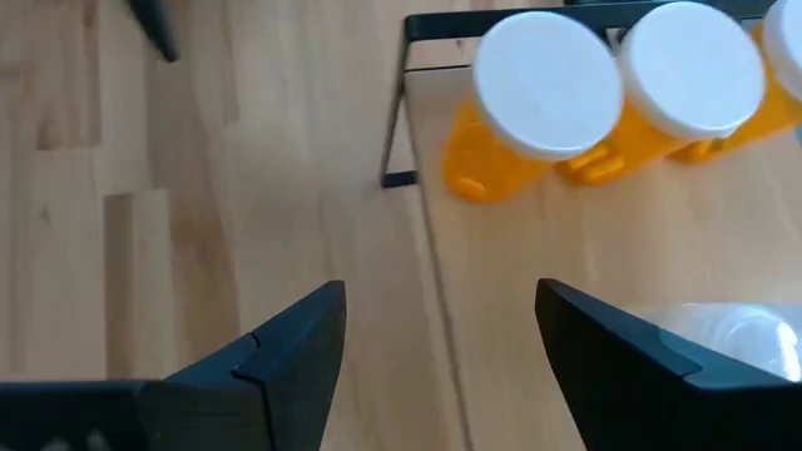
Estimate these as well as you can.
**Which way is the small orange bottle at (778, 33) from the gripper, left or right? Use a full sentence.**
Horizontally, the small orange bottle at (778, 33) is offset from the gripper to the right.

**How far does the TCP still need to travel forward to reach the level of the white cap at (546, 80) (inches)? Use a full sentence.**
The forward distance from the fingertips along the approach axis to the white cap at (546, 80) is 1.0 in.

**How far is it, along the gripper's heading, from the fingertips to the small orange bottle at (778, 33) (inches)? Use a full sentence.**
The forward distance from the fingertips along the approach axis to the small orange bottle at (778, 33) is 2.0 in.

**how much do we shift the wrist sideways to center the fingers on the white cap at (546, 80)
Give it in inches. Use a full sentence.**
The arm's lateral step to align the jaws with the white cap at (546, 80) is 1.1 in to the right.

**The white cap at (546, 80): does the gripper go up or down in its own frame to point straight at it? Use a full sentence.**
In the gripper frame, pointing straight at the white cap at (546, 80) requires the gripper to move up.

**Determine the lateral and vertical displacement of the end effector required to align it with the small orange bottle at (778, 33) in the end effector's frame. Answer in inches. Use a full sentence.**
Aligning the claw with the small orange bottle at (778, 33) in gripper coordinates takes 4.4 in to the right and 2.7 in up.

